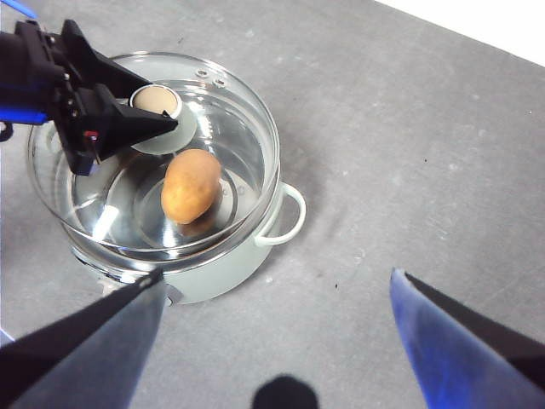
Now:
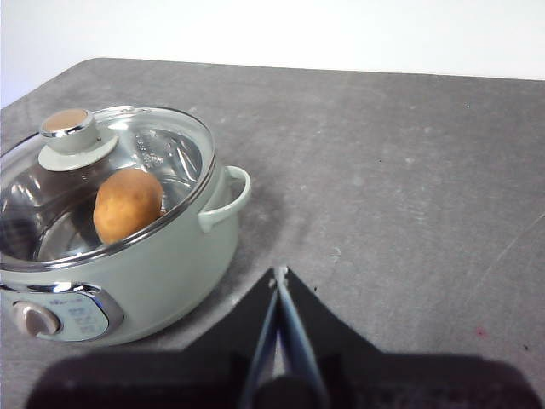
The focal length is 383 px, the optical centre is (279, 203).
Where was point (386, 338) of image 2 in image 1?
[382, 344]
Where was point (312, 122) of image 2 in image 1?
[371, 89]
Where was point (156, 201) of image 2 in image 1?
[215, 187]
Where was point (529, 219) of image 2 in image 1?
[534, 264]
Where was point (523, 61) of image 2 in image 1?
out of view
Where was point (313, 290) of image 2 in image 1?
[334, 286]
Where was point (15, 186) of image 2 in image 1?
hidden
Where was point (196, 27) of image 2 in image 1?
out of view
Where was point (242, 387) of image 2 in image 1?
on the gripper
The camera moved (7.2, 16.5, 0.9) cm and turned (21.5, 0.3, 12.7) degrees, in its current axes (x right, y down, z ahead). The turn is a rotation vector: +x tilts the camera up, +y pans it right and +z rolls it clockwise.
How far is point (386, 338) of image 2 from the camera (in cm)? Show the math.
Match in image 1: (382, 344)
Lens distortion: small
Without the rotation = (382, 344) rotated by (-21.5, -0.3, -12.7) degrees = (458, 506)
Shift in y = 506 - 338 = 168 px
Pixels from centre = 506 - 203 = 303 px
Depth = (focal length * move down - pixels from centre * move ahead) / shift = (383 * 16.5 - 303 * 0.9) / 168 = (6319.5 - 272.7) / 168 = 6046.8 / 168 = 36.0 cm
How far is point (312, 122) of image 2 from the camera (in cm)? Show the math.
Match in image 1: (371, 89)
Lens distortion: small
Without the rotation = (371, 89) rotated by (-21.5, -0.3, -12.7) degrees = (354, 219)
Shift in y = 219 - 122 = 97 px
Pixels from centre = 219 - 203 = 16 px
Depth = (focal length * move down - pixels from centre * move ahead) / shift = (383 * 16.5 - 16 * 0.9) / 97 = (6319.5 - 14.4) / 97 = 6305.1 / 97 = 65.0 cm
